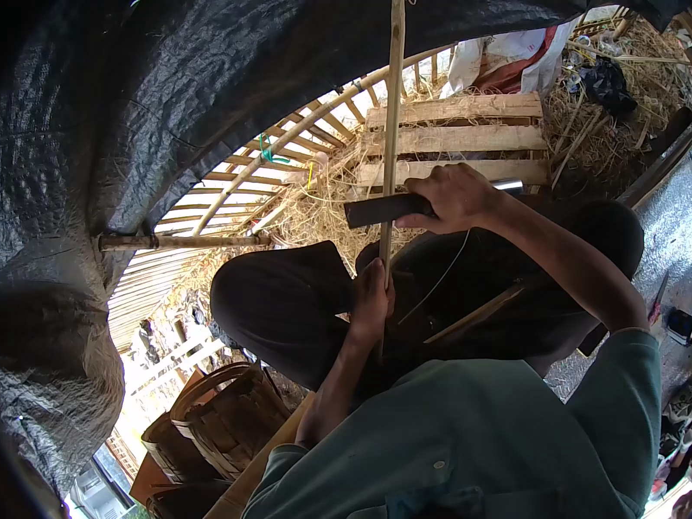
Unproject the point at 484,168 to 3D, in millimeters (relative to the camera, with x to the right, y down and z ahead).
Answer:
(391, -263, 651)

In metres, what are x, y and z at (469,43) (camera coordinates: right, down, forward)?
(0.369, -0.685, 0.560)

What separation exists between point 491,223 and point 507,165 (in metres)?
0.49

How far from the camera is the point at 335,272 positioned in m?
0.54

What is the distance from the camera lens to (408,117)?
779 mm

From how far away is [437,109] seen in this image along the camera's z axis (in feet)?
2.39

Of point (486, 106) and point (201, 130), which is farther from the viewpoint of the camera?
point (486, 106)

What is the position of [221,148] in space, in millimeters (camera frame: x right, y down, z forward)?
(-353, -305, 633)

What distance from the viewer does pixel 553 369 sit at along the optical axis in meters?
0.44

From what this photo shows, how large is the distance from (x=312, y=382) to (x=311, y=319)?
3.95 inches

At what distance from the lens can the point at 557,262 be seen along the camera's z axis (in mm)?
234

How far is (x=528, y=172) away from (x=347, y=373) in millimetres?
678

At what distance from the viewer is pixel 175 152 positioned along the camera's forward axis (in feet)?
1.58

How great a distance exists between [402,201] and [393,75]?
0.565 feet

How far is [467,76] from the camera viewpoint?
75.6 centimetres

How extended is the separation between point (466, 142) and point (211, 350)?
6.500 feet

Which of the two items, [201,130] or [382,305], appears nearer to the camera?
[382,305]

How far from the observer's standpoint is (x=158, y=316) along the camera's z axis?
7.031 feet

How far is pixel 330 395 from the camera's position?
14.38 inches

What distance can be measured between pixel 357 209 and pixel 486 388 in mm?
271

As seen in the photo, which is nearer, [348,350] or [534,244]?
[534,244]

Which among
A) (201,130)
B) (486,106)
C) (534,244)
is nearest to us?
(534,244)

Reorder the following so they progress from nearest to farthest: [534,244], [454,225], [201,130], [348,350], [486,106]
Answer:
[534,244], [454,225], [348,350], [201,130], [486,106]
